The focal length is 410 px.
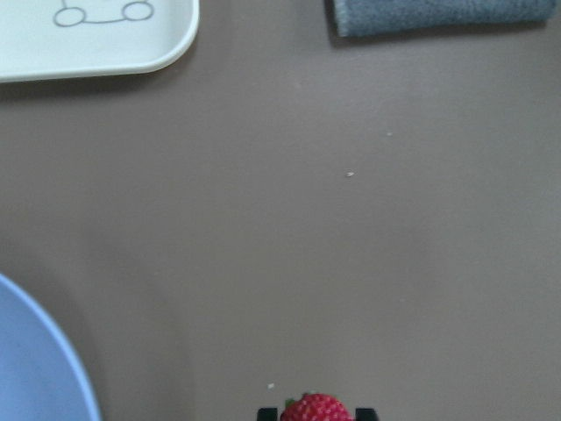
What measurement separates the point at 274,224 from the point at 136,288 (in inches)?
3.30

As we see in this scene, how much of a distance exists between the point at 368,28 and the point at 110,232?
0.18 metres

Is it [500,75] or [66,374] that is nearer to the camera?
[66,374]

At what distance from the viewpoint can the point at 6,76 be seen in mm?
232

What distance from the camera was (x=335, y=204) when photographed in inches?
8.82

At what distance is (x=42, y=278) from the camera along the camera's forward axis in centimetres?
22.6

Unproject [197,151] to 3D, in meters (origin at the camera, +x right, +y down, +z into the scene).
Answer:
(-0.048, -0.033, 0.231)

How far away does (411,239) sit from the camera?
0.721 feet

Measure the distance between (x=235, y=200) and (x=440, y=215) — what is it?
11.3 cm

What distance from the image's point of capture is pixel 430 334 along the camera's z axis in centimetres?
21.4

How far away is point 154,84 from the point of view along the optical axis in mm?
236

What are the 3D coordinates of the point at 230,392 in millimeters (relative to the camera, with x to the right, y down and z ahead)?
(-27, 98, 216)

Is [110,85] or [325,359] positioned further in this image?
[110,85]

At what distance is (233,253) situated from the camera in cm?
22.4

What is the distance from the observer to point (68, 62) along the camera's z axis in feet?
0.78

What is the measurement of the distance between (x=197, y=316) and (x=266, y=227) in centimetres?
6.1
